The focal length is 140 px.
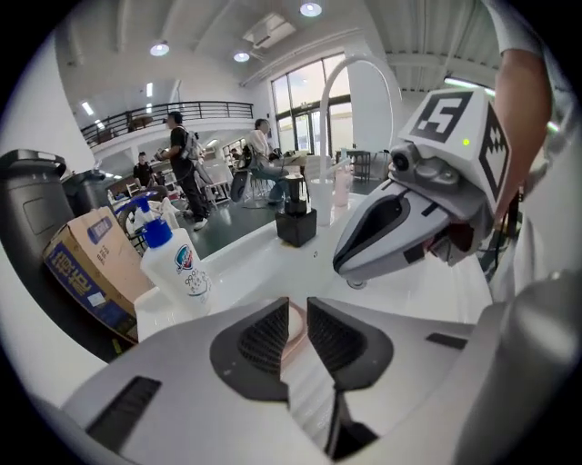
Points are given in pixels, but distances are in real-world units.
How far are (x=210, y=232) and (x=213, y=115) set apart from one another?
5.285 meters

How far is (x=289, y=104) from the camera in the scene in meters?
4.064

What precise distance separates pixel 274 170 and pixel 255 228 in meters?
0.863

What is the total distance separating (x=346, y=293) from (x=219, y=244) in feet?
4.233

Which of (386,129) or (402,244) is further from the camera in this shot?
(386,129)

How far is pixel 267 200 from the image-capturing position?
2.225 meters

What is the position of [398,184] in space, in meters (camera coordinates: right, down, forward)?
(0.112, -0.050, 0.124)

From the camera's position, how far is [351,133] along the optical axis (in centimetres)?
356.9

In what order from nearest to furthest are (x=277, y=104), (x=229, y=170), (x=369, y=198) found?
(x=369, y=198) → (x=229, y=170) → (x=277, y=104)

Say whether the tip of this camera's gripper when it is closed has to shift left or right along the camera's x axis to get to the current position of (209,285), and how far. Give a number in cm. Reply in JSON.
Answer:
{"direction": "left", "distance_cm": 13.6}

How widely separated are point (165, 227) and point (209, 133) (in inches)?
251.54

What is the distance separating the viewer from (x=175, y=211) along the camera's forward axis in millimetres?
941

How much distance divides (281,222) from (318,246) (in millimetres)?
106

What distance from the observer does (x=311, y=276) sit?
12.40 inches

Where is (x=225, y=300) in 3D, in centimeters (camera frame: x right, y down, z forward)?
(-10.7, 10.7, 18.7)

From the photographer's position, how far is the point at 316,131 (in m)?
4.148

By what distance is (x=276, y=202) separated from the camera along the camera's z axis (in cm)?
216.3

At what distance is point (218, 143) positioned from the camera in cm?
516.1

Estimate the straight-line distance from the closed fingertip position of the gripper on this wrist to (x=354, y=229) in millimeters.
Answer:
85

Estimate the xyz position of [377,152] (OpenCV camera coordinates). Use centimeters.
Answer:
(221.6, -211.6, 304.0)

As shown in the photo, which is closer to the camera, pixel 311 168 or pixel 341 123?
pixel 311 168

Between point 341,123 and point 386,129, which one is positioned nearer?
point 386,129

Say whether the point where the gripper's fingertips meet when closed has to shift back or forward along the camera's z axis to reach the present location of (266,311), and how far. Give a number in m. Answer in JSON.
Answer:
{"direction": "back", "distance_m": 0.023}

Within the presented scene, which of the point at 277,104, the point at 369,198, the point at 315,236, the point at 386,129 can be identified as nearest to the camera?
the point at 369,198

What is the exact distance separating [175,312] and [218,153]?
7.250 m

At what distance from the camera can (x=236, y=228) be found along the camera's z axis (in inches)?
60.88

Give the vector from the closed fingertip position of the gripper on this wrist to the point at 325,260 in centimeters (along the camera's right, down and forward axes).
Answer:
(7.2, 2.2, 24.0)
